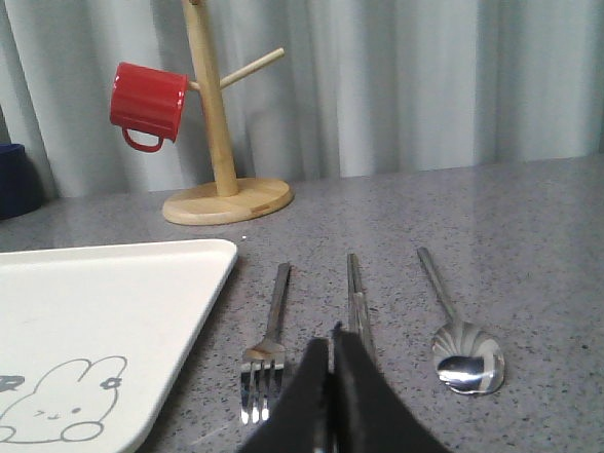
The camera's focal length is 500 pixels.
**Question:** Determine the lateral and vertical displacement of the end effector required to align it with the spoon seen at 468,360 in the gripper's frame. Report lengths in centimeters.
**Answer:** Right: 7.2 cm / down: 8.7 cm.

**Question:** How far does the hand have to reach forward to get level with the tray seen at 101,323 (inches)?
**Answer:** 8.3 in.

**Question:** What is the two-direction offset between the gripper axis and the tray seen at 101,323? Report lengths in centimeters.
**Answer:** Left: 16.0 cm / down: 11.1 cm.

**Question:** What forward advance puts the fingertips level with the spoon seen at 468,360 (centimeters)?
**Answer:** 13.3 cm.

